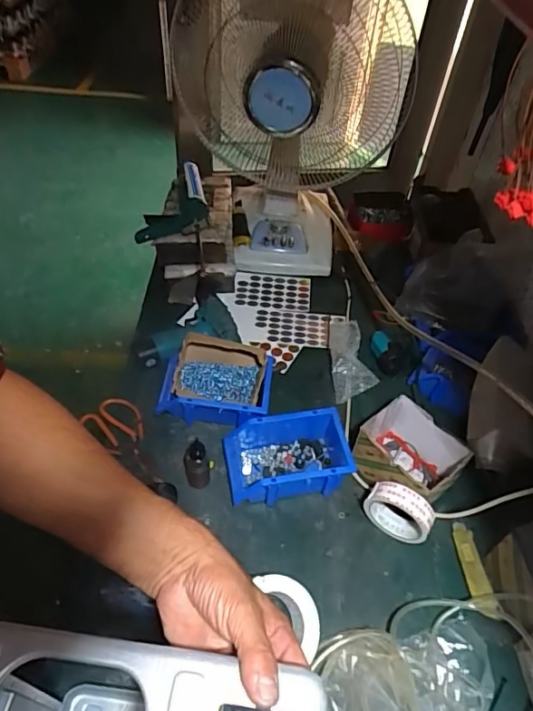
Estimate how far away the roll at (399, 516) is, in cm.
72.5
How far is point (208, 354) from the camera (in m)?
0.775
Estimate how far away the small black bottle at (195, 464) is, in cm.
77.0
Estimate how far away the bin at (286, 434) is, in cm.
78.3
